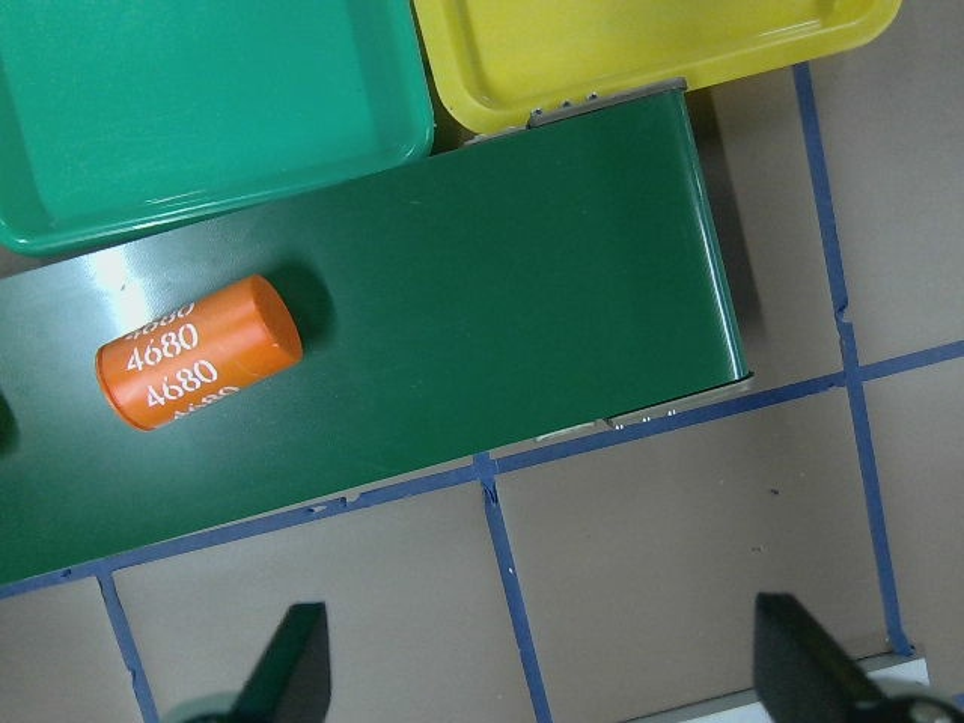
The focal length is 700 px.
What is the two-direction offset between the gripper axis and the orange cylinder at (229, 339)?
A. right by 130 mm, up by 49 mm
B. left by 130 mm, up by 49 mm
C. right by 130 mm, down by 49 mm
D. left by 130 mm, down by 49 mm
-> B. left by 130 mm, up by 49 mm
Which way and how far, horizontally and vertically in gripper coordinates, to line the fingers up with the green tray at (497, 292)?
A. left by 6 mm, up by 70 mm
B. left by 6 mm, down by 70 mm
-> A. left by 6 mm, up by 70 mm
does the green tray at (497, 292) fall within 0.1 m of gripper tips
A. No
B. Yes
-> A. No
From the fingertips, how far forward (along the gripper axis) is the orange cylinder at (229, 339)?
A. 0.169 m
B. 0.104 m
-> A. 0.169 m
